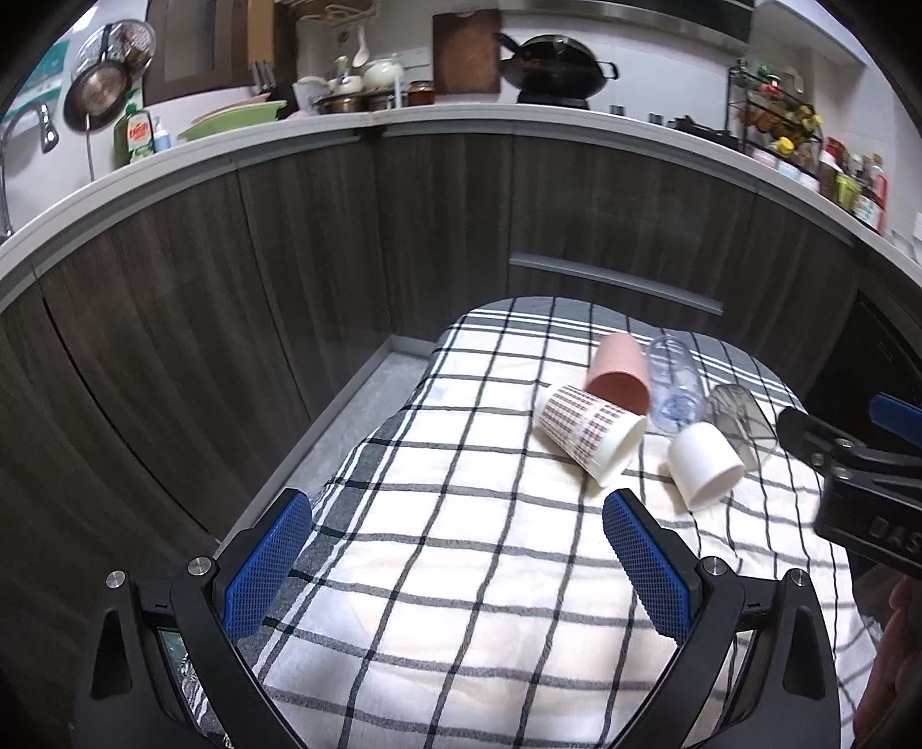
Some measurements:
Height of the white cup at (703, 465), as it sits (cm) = 6.2
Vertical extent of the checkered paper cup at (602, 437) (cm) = 6.7
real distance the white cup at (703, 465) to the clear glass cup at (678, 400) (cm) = 12.3
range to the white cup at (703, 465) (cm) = 24.9
